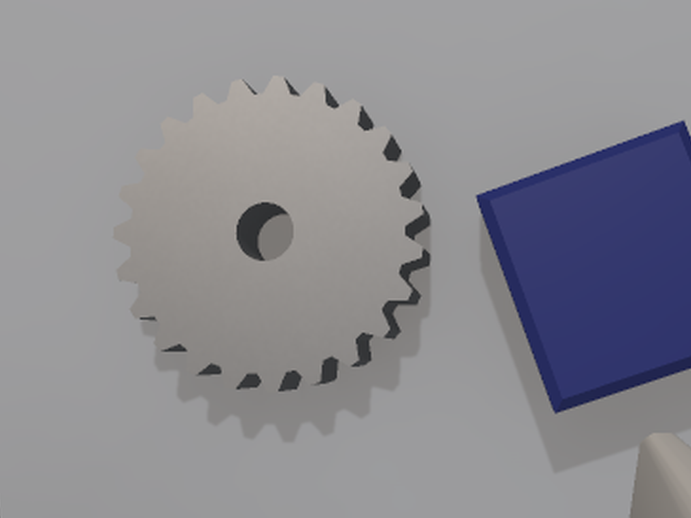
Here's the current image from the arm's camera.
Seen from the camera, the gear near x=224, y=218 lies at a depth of 13 centimeters.
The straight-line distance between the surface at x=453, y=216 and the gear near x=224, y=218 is 3 centimeters.
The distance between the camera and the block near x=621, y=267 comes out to 12 centimeters.
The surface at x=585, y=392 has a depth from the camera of 12 centimeters.
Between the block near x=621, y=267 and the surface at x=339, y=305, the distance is 3 centimeters.
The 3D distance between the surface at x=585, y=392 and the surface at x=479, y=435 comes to 2 centimeters.
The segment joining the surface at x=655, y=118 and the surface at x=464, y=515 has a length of 6 centimeters.
